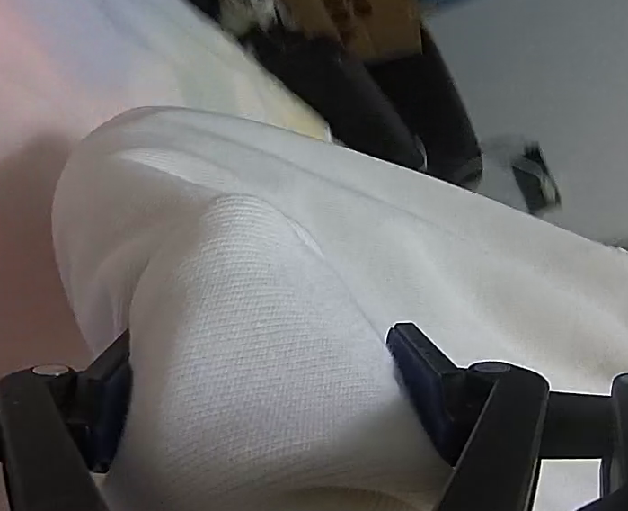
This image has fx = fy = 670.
Operator: Check whether the distance from the camera to the surface at (x=302, y=85) is below 2.1m. (Y/N)
Robot: Y
Operator: Depth estimate for the surface at (x=3, y=147), please.
Robot: ~0.37m
Operator: Tell me the depth offset from the surface at (x=43, y=152) to the surface at (x=510, y=98).
Robot: ~1.66m
Operator: Estimate the distance from the camera to the surface at (x=561, y=54).
Robot: ~2.02m
Operator: Which would the camera see as farther away: the surface at (x=616, y=176) or the surface at (x=137, y=81)?
Robot: the surface at (x=616, y=176)
